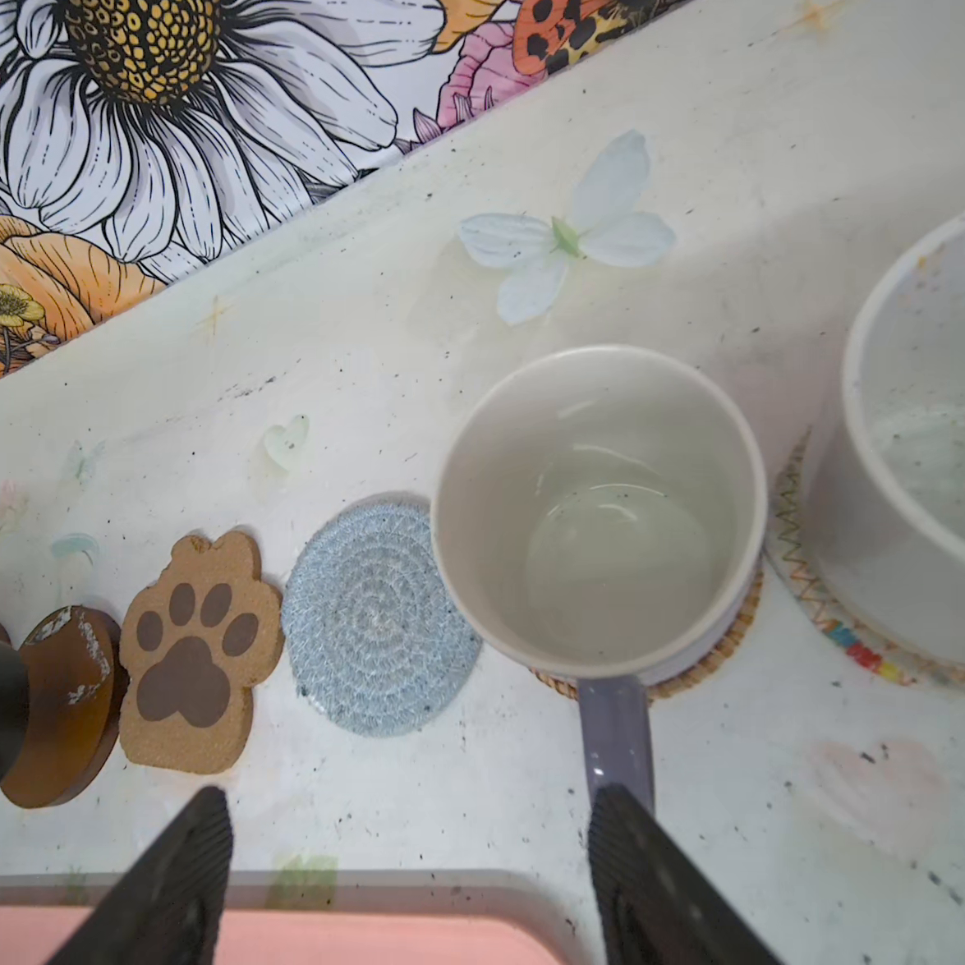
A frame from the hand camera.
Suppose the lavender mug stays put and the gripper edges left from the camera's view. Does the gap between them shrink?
No.
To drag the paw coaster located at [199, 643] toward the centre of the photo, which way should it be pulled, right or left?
Right.
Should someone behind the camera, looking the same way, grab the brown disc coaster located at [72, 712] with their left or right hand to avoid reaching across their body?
Left.
